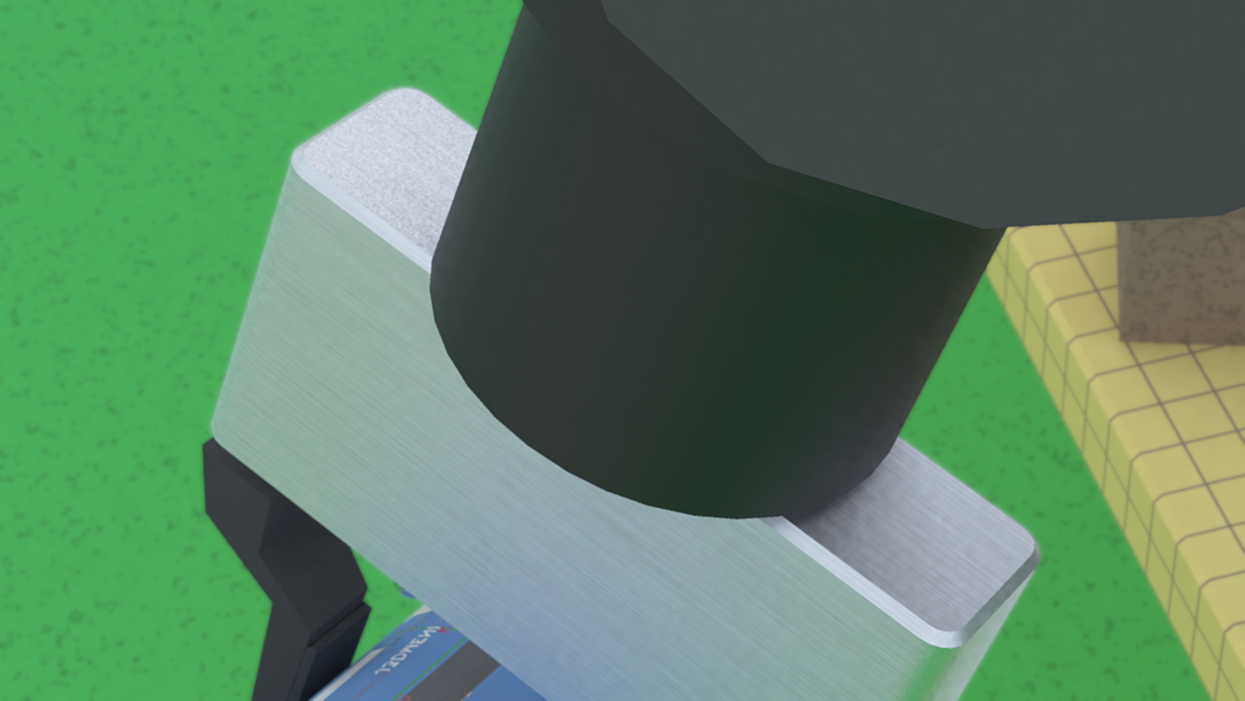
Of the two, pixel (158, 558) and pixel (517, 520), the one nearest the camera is pixel (517, 520).
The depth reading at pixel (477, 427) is four hundred twelve millimetres.
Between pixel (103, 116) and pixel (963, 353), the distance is six hundred one millimetres.
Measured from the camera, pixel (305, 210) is four hundred twelve millimetres away.
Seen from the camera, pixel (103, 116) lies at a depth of two thousand thirty-six millimetres.
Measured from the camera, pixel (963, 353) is one thousand eight hundred forty-three millimetres away.
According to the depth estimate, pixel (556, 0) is three hundred thirty-eight millimetres from the camera.
